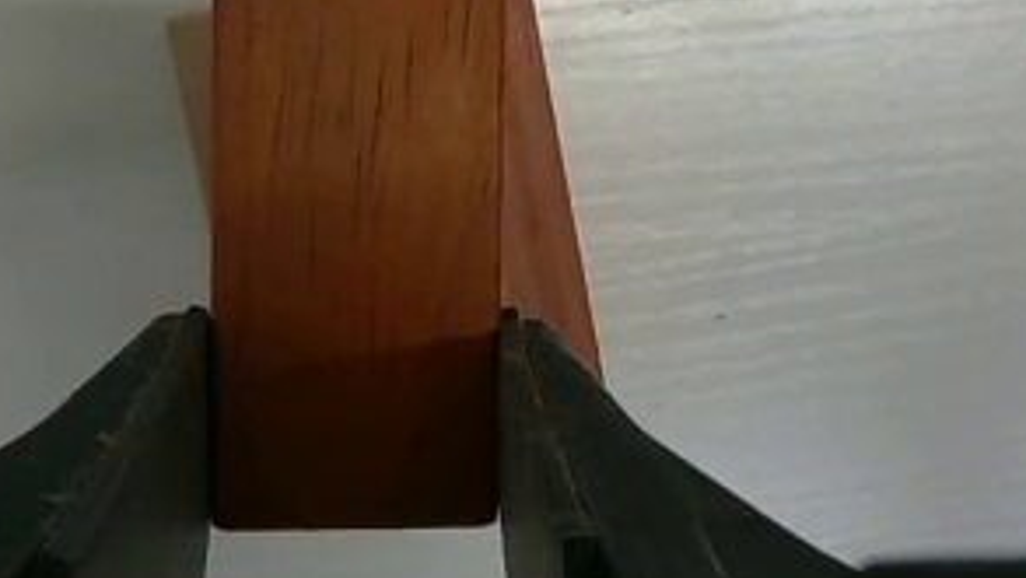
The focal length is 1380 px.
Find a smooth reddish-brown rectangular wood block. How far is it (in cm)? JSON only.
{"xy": [358, 57], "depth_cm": 13.9}
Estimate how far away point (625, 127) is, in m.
0.245
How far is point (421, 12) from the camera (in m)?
0.139
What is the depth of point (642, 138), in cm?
24.6
